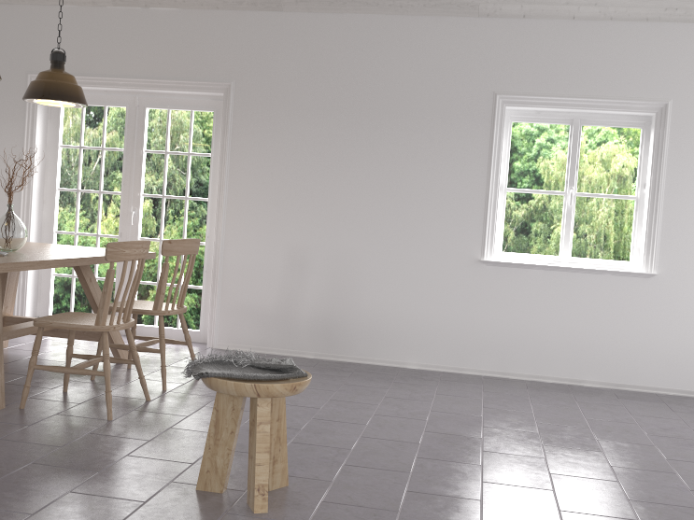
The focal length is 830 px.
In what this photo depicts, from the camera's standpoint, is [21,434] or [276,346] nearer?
[21,434]

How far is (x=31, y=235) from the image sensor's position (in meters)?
6.79

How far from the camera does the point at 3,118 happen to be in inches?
265

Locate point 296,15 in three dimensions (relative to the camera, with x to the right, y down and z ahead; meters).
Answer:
(-0.39, -1.87, 6.31)

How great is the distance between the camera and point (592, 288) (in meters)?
6.03

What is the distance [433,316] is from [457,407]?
129cm

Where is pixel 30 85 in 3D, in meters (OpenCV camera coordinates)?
(-2.04, -1.12, 5.30)

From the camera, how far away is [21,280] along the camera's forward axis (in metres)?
6.79

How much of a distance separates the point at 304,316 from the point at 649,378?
8.42 feet

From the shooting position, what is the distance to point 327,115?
248 inches

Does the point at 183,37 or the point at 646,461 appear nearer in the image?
the point at 646,461

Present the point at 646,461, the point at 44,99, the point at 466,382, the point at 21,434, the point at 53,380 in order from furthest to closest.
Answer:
the point at 466,382, the point at 44,99, the point at 53,380, the point at 646,461, the point at 21,434

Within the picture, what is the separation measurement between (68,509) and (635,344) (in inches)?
171

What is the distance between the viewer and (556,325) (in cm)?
608

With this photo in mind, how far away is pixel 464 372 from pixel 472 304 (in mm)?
506

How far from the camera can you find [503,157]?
6.27m

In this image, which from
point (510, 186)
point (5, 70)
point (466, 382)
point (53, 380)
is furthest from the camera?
point (5, 70)

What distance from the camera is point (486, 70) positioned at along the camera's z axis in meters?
6.09

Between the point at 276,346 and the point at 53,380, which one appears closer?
the point at 53,380

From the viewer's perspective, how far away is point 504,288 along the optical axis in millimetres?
6129

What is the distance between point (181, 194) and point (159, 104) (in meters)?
0.76

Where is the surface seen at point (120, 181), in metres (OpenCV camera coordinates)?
(-1.87, -0.65, 6.82)

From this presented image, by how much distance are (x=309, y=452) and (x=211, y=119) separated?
11.8 feet
